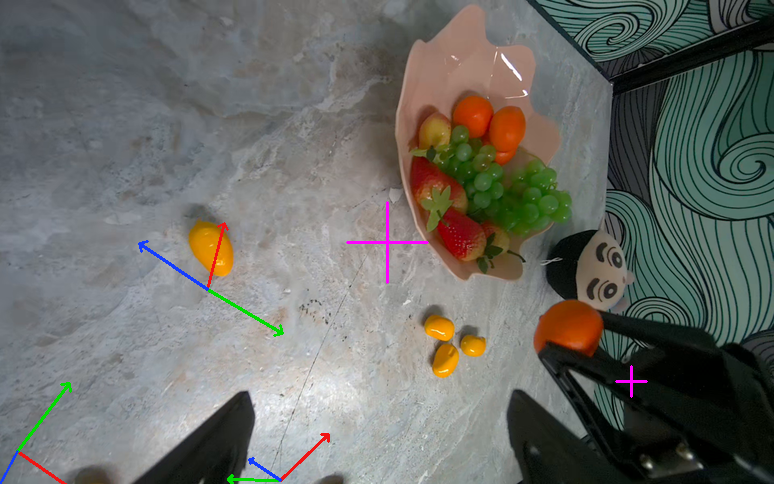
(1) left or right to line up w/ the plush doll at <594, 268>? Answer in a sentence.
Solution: Horizontally, the plush doll at <594, 268> is offset from the gripper to the right.
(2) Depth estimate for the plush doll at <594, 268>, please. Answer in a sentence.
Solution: In camera coordinates, the plush doll at <594, 268> has a depth of 15.6in.
